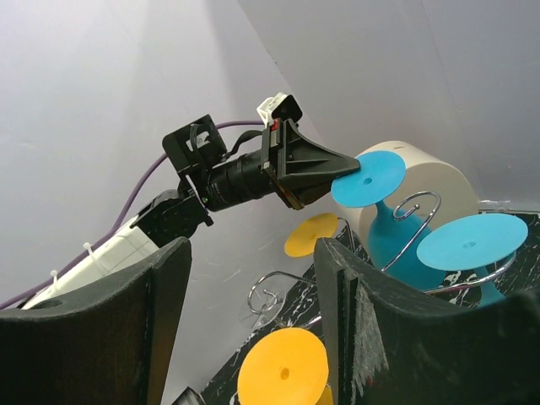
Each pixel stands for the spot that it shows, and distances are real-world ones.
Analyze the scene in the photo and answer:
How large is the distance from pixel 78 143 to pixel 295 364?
66.6 centimetres

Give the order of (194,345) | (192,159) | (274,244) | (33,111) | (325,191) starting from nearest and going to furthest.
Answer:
1. (325,191)
2. (192,159)
3. (33,111)
4. (194,345)
5. (274,244)

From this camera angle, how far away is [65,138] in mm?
684

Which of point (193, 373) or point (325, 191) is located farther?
point (193, 373)

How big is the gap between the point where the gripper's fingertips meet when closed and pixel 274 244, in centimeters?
79.3

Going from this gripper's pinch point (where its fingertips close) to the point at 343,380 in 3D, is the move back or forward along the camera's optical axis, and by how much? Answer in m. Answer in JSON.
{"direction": "back", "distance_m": 0.051}

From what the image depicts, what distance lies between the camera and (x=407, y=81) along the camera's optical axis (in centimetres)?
70.4

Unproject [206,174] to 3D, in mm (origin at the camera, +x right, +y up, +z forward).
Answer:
(-81, 39, 417)

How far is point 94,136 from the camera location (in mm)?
711

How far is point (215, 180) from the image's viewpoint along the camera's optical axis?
415mm

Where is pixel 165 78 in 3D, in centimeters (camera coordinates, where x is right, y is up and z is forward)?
(-24.8, 30.0, 78.1)

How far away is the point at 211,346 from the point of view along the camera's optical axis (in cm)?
85.7

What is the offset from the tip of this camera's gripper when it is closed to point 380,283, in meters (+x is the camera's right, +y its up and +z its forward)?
(0.038, -0.004, -0.060)

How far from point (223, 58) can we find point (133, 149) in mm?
329

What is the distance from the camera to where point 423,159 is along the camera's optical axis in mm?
594

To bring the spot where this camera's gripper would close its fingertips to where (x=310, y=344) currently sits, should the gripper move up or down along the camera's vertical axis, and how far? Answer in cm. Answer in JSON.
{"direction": "down", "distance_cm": 9.1}

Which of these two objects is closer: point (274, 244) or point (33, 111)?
point (33, 111)

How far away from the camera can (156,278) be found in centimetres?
9.8

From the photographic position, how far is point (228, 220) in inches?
34.11

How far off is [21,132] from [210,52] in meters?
0.456

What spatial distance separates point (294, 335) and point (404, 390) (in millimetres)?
217

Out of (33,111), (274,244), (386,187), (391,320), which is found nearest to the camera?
(391,320)

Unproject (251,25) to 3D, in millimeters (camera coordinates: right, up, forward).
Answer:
(-50, 484, 886)

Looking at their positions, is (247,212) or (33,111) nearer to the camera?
(33,111)

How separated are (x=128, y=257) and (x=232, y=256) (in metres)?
0.492

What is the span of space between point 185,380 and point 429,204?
2.322 ft

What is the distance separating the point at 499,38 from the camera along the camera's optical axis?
0.542 meters
